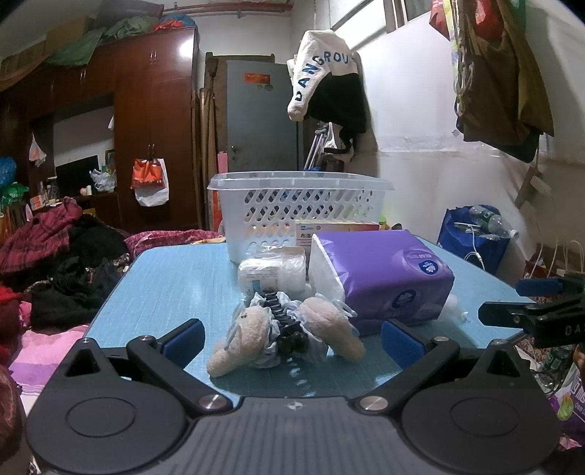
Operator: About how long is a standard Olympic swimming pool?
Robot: 50 metres
Operator: Has pixel column 294, row 39 got more than 40 in of space between it and the camera?
Robot: Yes
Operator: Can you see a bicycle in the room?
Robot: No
Operator: Tell me the distance from the viewpoint to pixel column 238, row 326. Answer in inches. Number only.
Robot: 6.8
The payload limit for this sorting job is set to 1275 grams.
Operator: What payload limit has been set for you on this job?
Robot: 1275 grams
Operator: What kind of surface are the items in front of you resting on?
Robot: A light blue tabletop
Operator: Is the distance from the camera to pixel column 396, row 121 smaller than the distance from the camera to the point seen at column 282, row 333?
Robot: No
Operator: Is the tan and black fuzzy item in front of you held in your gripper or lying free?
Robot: It is lying free, not held in the gripper.
